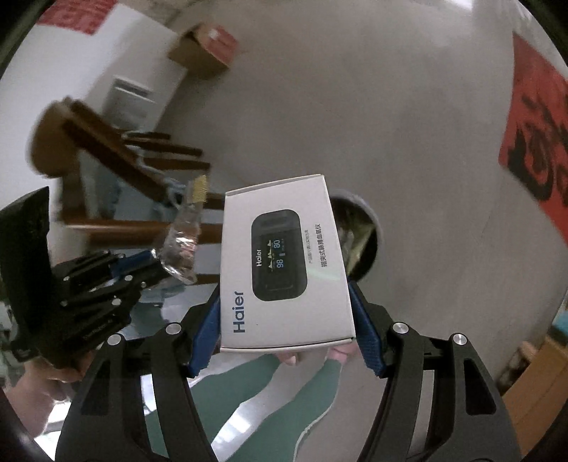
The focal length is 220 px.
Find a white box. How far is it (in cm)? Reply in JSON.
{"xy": [279, 226], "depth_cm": 10.9}
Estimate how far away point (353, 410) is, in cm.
65.0
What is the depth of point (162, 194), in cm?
48.3
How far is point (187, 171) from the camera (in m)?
1.087
